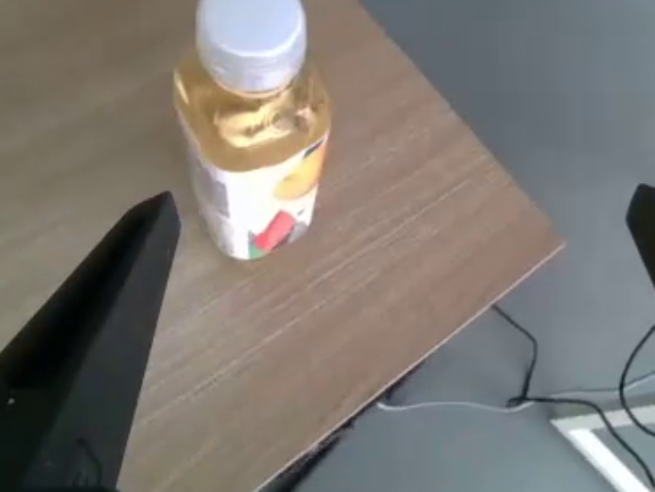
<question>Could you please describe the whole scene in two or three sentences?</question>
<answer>A clear bottle of amber-coloured liquid with a white cap and a colourful label stands on a wood-grain surface near its corner. Dark gripper fingers reach in from the left and right edges of the view. Beyond the surface is a grey floor with black and pale cables and part of a white frame-like object.</answer>
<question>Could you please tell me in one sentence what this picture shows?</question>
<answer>The picture shows a capped drink bottle standing on a wood-grain surface, with dark gripper fingers at the sides and cables on the grey floor below.</answer>
<question>How much distance separates the camera from pixel (455, 237)?</question>
<answer>It's about 39.8 cm away.</answer>
<question>depth from camera for the yellow bottle at (250, 117)</question>
<answer>The camera is 23.7 cm from the yellow bottle at (250, 117).</answer>
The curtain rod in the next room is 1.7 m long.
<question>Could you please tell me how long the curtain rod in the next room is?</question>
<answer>1.7 m long</answer>
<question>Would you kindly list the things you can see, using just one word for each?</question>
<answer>Bottle, table, gripper, cables, floor</answer>
